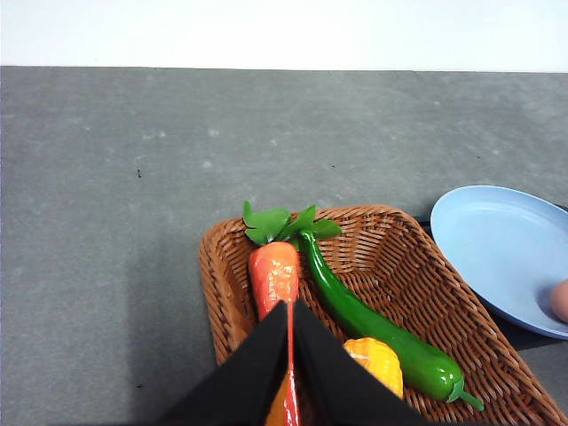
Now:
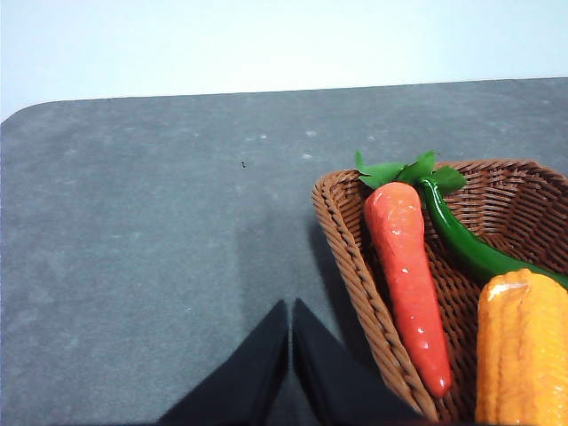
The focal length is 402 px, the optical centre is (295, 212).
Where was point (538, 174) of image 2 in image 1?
[402, 222]
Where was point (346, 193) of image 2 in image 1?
[234, 242]
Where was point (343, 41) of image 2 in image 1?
[252, 22]
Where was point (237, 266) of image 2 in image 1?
[126, 309]
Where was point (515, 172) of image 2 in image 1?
[384, 218]
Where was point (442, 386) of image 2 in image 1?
out of view
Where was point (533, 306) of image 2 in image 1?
hidden
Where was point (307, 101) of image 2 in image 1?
[213, 86]
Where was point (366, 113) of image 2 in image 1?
[272, 107]
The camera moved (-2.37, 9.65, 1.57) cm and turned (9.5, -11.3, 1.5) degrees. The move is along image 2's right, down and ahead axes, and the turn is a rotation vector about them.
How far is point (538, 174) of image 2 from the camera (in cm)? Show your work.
In image 1: (402, 222)
Lens distortion: small
Without the rotation = (402, 222) rotated by (-9.5, 11.3, -1.5) degrees = (497, 289)
Shift in y = 289 − 174 = 115 px
Pixels from centre = 289 − 212 = 77 px
Depth = (focal length × move down − pixels from centre × move ahead) / shift = (402 × 9.65 − 77 × 1.57) / 115 = (3879.3 − 120.89) / 115 = 3758.41 / 115 = 32.7 cm
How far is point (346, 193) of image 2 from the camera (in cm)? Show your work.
In image 1: (234, 242)
Lens distortion: small
Without the rotation = (234, 242) rotated by (-9.5, 11.3, -1.5) degrees = (315, 311)
Shift in y = 311 − 193 = 118 px
Pixels from centre = 311 − 212 = 99 px
Depth = (focal length × move down − pixels from centre × move ahead) / shift = (402 × 9.65 − 99 × 1.57) / 118 = (3879.3 − 155.43) / 118 = 3723.87 / 118 = 31.6 cm
